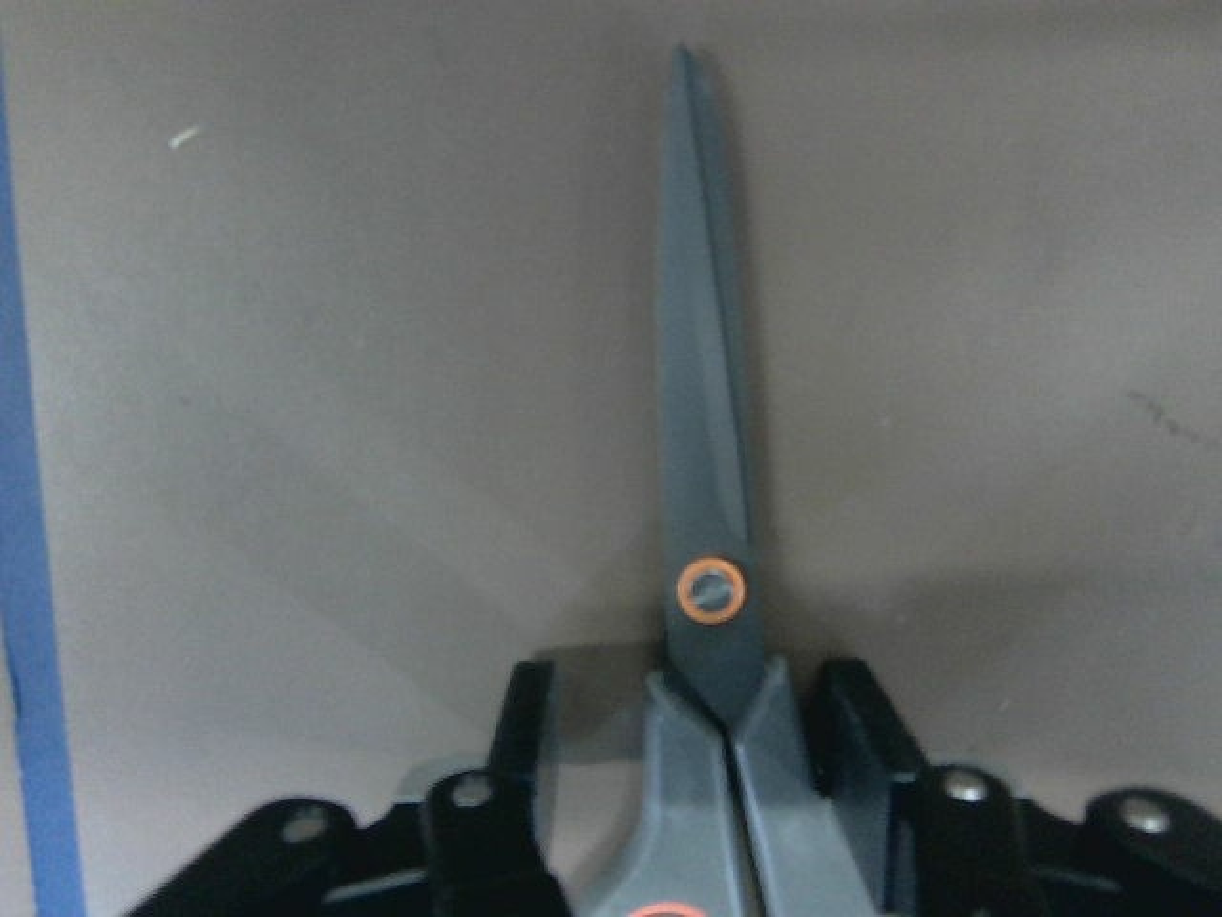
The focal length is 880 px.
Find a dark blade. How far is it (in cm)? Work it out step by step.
Pixel: (707, 488)
Edges: (675, 54), (720, 720)
Size in the image = √((720 − 675)² + (720 − 54)²) = 668 px
True size ≈ 10.2 cm
Distance = focal length × true size / size in the image = 880 × 10.2 / 668 = 13.4 cm
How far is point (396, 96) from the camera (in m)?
0.134
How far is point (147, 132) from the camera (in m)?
0.138
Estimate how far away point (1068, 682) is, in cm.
14.4
